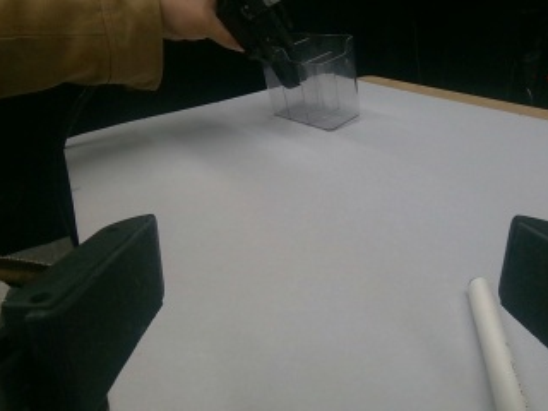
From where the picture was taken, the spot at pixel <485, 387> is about 166 millimetres away.
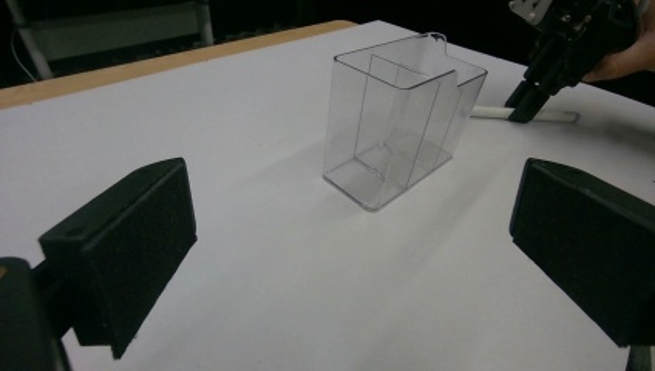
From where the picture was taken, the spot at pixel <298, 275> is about 209 millimetres away.
